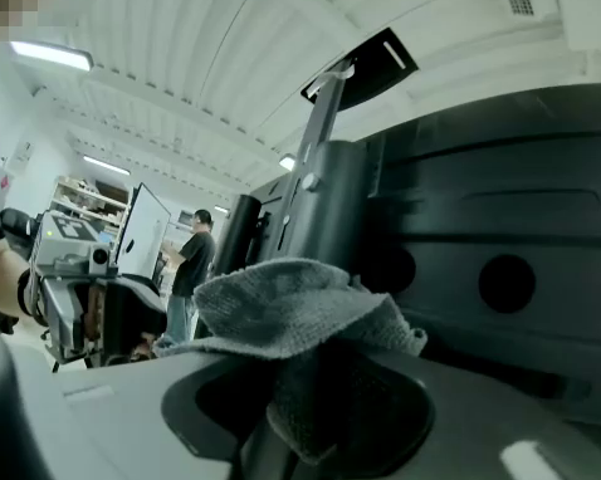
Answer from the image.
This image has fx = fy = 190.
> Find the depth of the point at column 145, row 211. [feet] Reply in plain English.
About 4.2 ft.
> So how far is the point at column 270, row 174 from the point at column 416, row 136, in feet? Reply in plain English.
~10.0 ft
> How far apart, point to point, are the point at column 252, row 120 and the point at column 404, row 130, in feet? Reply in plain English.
The distance is about 7.0 ft.
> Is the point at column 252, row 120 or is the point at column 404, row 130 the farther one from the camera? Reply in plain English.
It would be the point at column 252, row 120.
